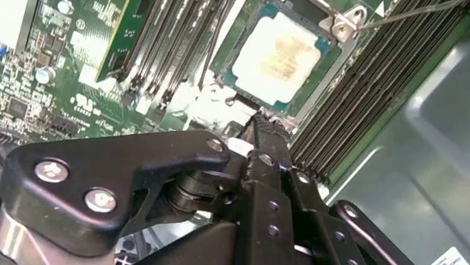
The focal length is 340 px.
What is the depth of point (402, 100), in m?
0.22
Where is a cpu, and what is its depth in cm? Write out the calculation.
Pixel: (277, 57)
Opposite edges: (254, 94), (299, 25)
Span in pixels = sqrt((299 - 254)**2 + (94 - 25)**2) = 82 px
True span ~ 4.8 cm
Depth = focal length * true span / span in pixels = 340 * 4.8 / 82 = 19.9 cm
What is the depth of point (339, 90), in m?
0.22
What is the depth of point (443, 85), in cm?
20.8
